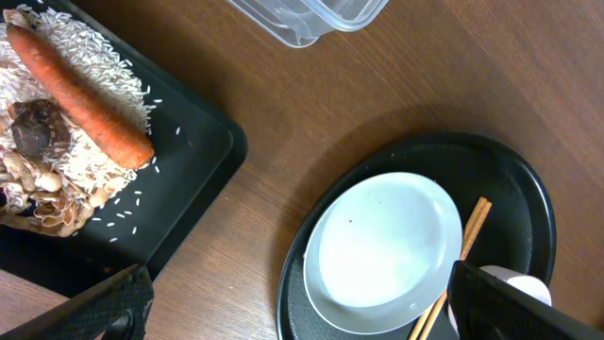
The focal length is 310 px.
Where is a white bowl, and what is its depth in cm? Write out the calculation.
Pixel: (384, 246)
Edges: (320, 315), (444, 191)
Size in the image = √((444 - 320)² + (315 - 191)²) = 175 px
Real size ≈ 19.0 cm
Distance = focal length · real size / size in the image = 310 · 19.0 / 175 = 33.7 cm
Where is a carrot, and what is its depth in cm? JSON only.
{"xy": [123, 142], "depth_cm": 22.7}
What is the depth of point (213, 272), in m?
0.30
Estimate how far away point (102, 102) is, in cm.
23.0
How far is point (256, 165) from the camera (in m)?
0.29
